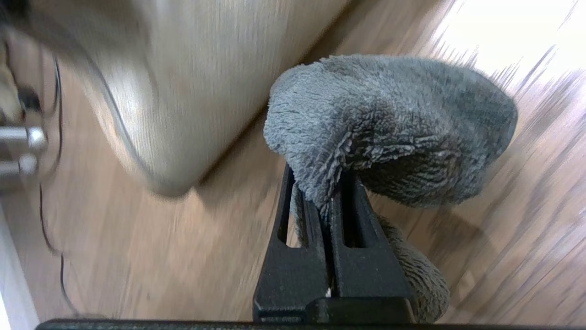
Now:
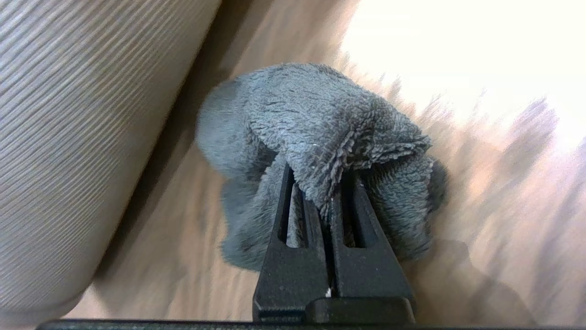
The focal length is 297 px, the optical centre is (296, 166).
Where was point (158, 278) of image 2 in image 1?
[254, 184]
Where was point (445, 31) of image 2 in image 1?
[515, 29]
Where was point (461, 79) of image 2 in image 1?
[518, 64]
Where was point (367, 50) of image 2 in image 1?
[455, 35]
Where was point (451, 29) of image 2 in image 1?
[520, 28]
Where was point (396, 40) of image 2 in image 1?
[478, 31]
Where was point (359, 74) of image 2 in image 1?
[446, 51]
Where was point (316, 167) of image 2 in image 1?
moved
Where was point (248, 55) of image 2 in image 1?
[362, 26]
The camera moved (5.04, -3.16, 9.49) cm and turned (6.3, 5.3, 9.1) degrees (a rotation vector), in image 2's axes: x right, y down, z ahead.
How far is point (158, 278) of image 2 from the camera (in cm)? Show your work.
In image 1: (254, 184)
Lens distortion: small
Corrected for the turn = (254, 184) rotated by (-6.3, -5.3, -9.1) degrees = (231, 227)
Shift in x = 231 − 158 = 73 px
Pixels from centre = 231 − 296 = -65 px
Depth = (focal length × move right − pixels from centre × move ahead) / shift = (297 × 5.04 − (-65) × 9.49) / 73 = (1496.88 − (-616.85)) / 73 = 2113.73 / 73 = 29.0 cm
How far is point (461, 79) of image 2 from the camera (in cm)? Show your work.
In image 1: (518, 64)
Lens distortion: small
Corrected for the turn = (518, 64) rotated by (-6.3, -5.3, -9.1) degrees = (457, 76)
Shift in x = 457 − 461 = -4 px, too small to triangulate
Estimated depth ≈ 14.5 cm
